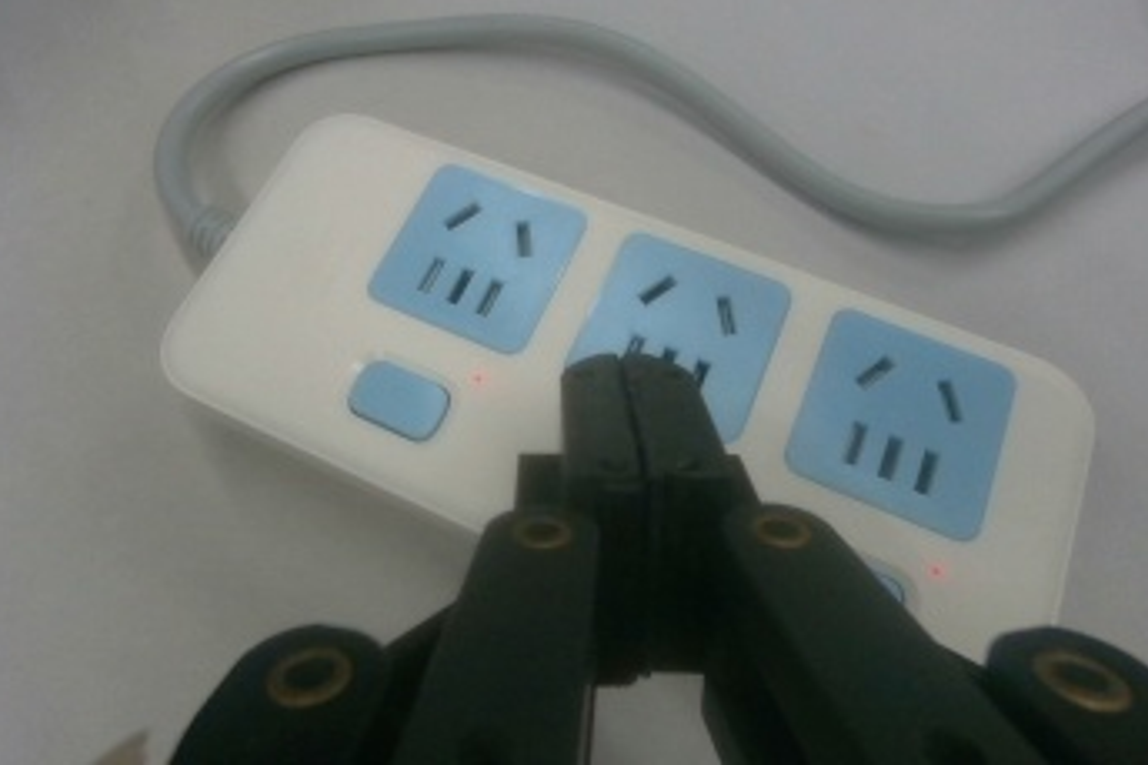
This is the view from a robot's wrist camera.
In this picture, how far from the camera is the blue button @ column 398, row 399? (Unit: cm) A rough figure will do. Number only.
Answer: 13
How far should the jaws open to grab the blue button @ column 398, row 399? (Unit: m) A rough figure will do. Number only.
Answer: 0.01
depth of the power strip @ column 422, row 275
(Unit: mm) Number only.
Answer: 142
